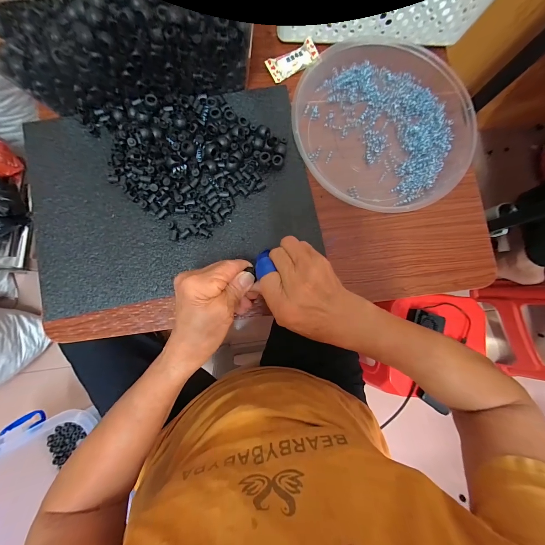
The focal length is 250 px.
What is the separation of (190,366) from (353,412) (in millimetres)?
247

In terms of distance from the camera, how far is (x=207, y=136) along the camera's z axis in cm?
30.0

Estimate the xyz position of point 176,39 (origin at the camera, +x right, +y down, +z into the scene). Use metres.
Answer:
(-0.096, -0.233, 0.246)

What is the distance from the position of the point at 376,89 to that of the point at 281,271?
0.314 metres

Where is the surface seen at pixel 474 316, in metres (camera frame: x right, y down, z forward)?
(0.481, 0.104, 0.585)

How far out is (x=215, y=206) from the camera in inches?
11.89

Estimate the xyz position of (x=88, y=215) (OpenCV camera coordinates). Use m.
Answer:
(-0.222, -0.069, 0.296)

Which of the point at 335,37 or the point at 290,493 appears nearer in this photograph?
the point at 290,493

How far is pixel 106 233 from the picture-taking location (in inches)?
11.57

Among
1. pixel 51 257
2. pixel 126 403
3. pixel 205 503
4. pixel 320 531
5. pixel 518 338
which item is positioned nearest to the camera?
pixel 320 531

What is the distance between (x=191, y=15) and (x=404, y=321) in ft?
1.243

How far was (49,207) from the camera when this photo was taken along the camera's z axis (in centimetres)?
29.3

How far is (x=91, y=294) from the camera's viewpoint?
0.285 meters

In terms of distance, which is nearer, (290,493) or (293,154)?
(290,493)

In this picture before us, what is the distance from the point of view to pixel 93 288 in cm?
28.6

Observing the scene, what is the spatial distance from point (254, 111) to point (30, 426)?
74.8 centimetres

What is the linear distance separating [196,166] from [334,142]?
0.190m

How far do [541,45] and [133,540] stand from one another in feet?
3.370

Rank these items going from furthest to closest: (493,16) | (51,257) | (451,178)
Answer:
(493,16) > (451,178) > (51,257)

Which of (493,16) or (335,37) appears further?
(493,16)

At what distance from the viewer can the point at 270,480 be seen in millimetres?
220

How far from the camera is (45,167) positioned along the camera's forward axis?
0.301m

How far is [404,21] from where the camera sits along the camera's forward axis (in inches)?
12.86
